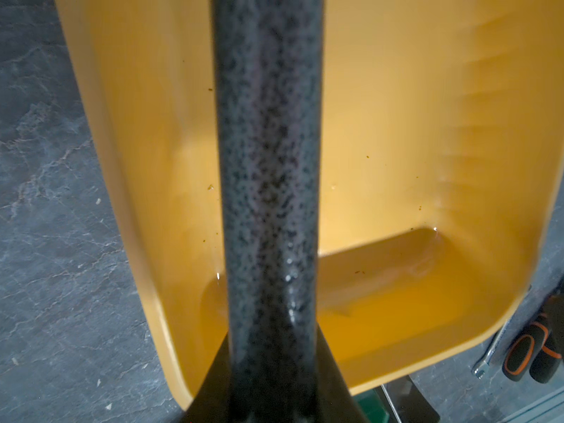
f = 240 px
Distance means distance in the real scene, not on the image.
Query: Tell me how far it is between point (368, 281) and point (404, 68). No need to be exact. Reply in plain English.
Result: Measured in 3D, the distance from point (368, 281) to point (404, 68) is 7 inches.
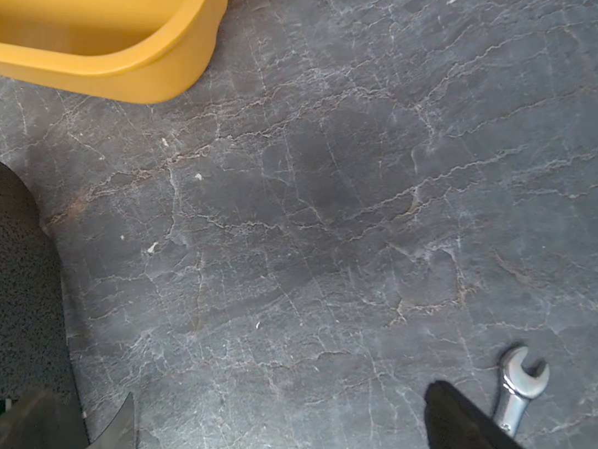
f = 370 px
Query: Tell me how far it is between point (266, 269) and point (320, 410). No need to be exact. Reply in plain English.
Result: Measured in 3D, the distance from point (266, 269) to point (320, 410) is 3 inches.
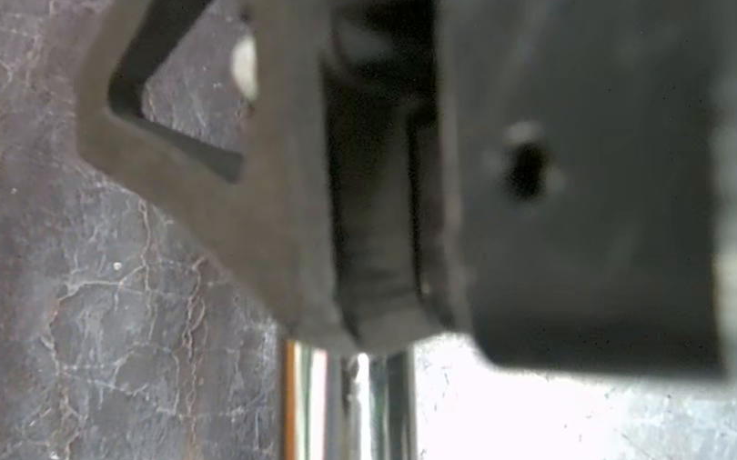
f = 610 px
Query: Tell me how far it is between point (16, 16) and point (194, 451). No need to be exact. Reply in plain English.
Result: Measured in 3D, the distance from point (16, 16) to point (194, 451) is 5 inches.
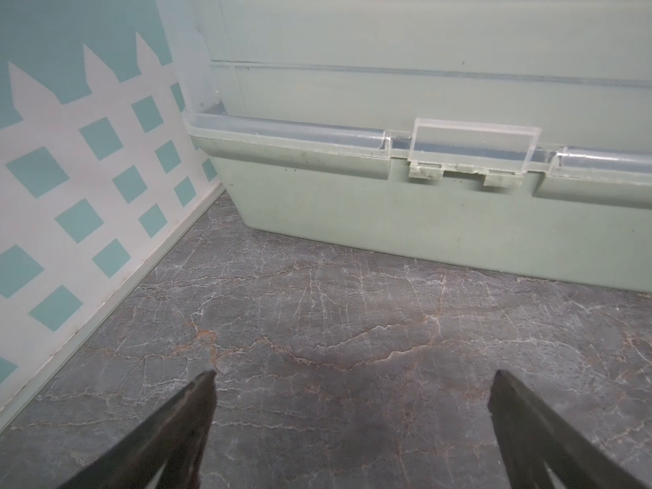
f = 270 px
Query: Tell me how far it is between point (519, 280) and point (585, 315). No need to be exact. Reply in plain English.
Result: Measured in 3D, the distance from point (519, 280) to point (585, 315) is 2 inches.
